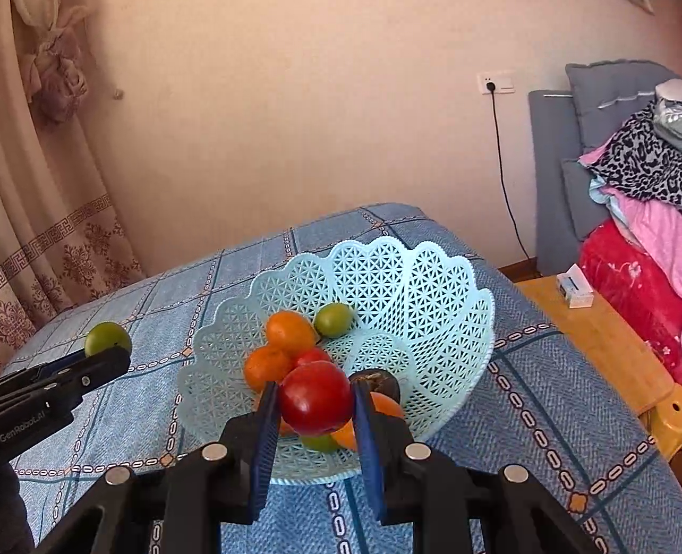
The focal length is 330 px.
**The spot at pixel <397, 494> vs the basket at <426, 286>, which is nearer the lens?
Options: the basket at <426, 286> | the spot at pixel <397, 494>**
the spot at pixel <397, 494>

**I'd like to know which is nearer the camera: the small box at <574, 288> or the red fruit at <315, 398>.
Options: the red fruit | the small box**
the red fruit

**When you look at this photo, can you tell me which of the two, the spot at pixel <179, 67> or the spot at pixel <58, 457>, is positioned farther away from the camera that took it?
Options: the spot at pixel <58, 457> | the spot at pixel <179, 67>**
the spot at pixel <179, 67>

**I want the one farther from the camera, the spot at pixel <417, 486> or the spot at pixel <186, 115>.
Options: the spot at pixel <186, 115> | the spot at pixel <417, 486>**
the spot at pixel <186, 115>

